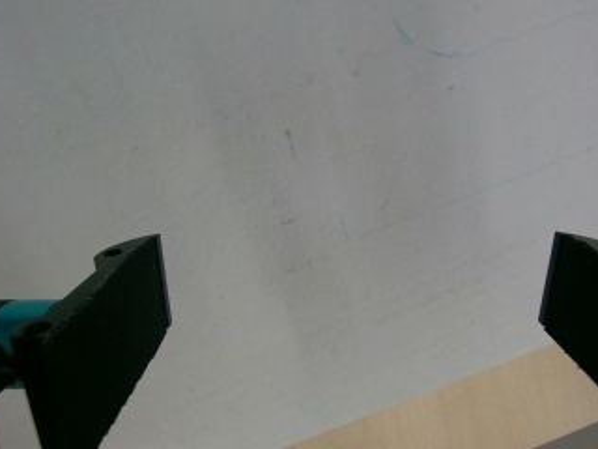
I want to know how far the spot at 245,302 is from the camera. No need to be exact. Reply in plain English.
=> The range from the camera to the spot at 245,302 is 0.22 m.
What's the camera depth reading for the spot at 42,163? No need to be exact. Reply in plain English.
=> The camera is separated from the spot at 42,163 by 0.19 m.
How big is the depth gap between the bare white sheet seen at 307,169 and the spot at 559,268? No need to be exact. Reply in plain English.
=> Taking the spot at 559,268 as the reference, the bare white sheet seen at 307,169 is farther away by 0.11 m.
how about the spot at 62,277, is it farther than 0.5 m from the camera
Reply YES or NO.
=> NO
Give the depth of the spot at 320,393 relative to the camera. No need to be exact. Reply in plain English.
=> The camera sees the spot at 320,393 at a depth of 0.25 m.
Find out if the spot at 498,126 is farther than 0.33 m from the camera
Reply YES or NO.
=> NO
Find out if the spot at 204,173 is farther than 0.1 m from the camera
Reply YES or NO.
=> YES
